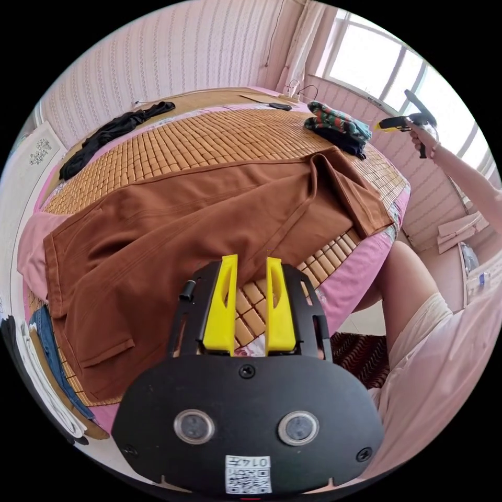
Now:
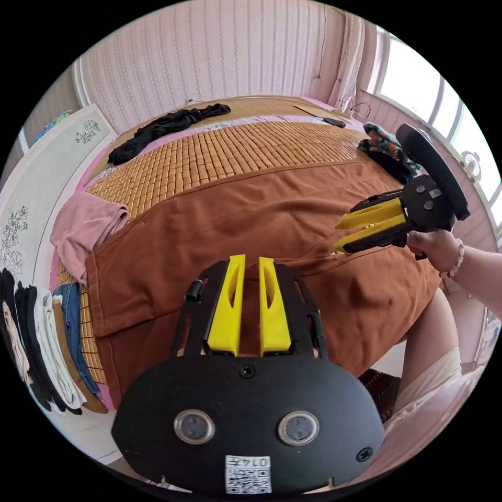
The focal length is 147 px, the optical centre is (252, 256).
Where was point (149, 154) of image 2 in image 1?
[96, 162]
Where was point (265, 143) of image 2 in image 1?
[208, 132]
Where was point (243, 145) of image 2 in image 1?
[187, 136]
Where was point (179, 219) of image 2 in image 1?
[125, 216]
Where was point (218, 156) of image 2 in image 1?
[161, 150]
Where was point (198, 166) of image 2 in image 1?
[142, 163]
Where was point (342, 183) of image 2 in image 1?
[287, 158]
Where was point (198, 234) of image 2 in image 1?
[144, 226]
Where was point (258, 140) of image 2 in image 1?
[201, 130]
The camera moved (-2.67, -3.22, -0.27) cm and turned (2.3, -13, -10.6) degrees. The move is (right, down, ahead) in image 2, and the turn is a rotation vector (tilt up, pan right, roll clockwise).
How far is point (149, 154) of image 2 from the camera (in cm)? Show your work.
In image 1: (96, 162)
Lens distortion: too large to triangulate
Estimated depth ~ 43.7 cm
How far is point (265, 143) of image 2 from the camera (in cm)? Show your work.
In image 1: (208, 132)
Lens distortion: too large to triangulate
Estimated depth ~ 41.8 cm
